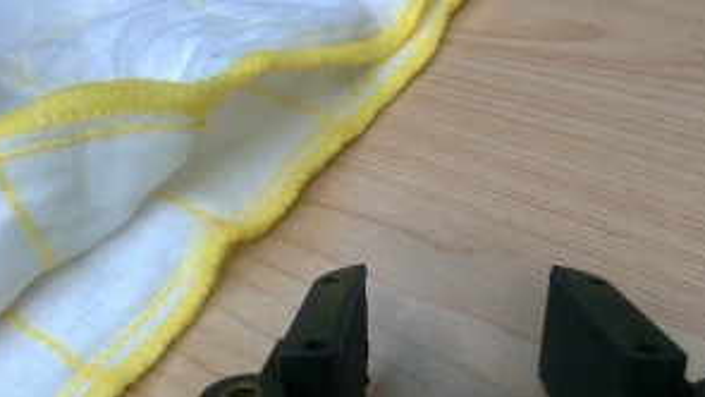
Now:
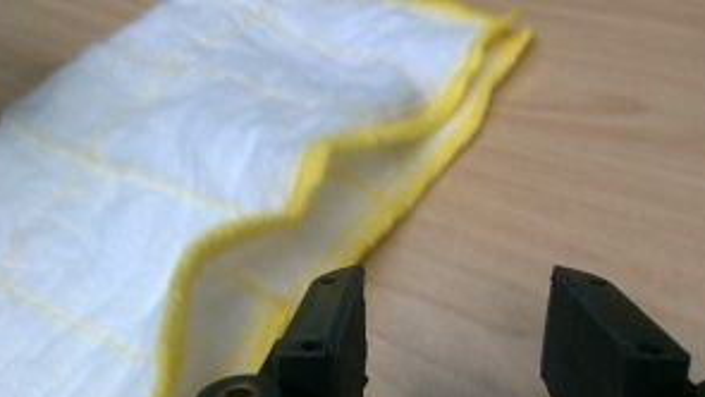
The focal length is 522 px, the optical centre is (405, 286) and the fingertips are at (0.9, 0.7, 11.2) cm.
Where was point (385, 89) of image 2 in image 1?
[335, 10]
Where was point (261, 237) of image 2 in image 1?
[200, 154]
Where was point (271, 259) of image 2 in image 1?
[212, 178]
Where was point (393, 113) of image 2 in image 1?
[342, 34]
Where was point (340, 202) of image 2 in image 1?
[286, 125]
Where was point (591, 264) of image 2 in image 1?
[543, 183]
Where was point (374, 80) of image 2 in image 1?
[324, 2]
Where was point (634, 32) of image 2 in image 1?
out of view
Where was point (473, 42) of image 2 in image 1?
out of view
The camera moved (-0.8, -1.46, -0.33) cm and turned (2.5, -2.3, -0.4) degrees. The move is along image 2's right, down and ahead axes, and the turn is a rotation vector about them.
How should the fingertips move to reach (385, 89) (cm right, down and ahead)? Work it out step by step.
Match in image 1: (335, 10)
Lens distortion: small
Corrected for the turn = (335, 10) rotated by (-2.5, 2.3, 0.4) degrees = (359, 39)
Shift in y = 39 - 89 = -50 px
Pixels from centre = 39 - 286 = -247 px
Depth = (focal length × move down - pixels from centre × move ahead) / shift = (522 × (-1.46) - (-247) × (-0.33)) / (-50) = (-762.12 - 81.51) / (-50) = -843.63 / (-50) = 16.9 cm
Right of the camera = (x - centre x) × depth / focal length = (385 - 405) × 16.9 / 522 = -0.6 cm
Down from the camera = (y - centre y) × depth / focal length = (89 - 286) × 16.9 / 522 = -6.4 cm
Offset = (right, down, depth) - fingertips = (-0.6, -6.4, 16.9) - (0.9, 0.7, 11.2) = (-1.5, -7.1, 5.7) cm
Would the fingertips close on that exact spot? no
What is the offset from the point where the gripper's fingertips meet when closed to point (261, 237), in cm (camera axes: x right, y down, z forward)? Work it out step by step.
Match in image 1: (200, 154)
Lens distortion: small
Corrected for the turn = (200, 154) rotated by (-2.5, 2.3, 0.4) degrees = (227, 178)
Shift in y = 178 - 237 = -59 px
Pixels from centre = 178 - 286 = -108 px
Depth = (focal length × move down - pixels from centre × move ahead) / shift = (522 × (-1.46) - (-108) × (-0.33)) / (-59) = (-762.12 - 35.64) / (-59) = -797.76 / (-59) = 13.5 cm
Right of the camera = (x - centre x) × depth / focal length = (261 - 405) × 13.5 / 522 = -3.7 cm
Down from the camera = (y - centre y) × depth / focal length = (237 - 286) × 13.5 / 522 = -1.3 cm
Offset = (right, down, depth) - fingertips = (-3.7, -1.3, 13.5) - (0.9, 0.7, 11.2) = (-4.6, -2.0, 2.3) cm
Would the fingertips close on that exact spot? no
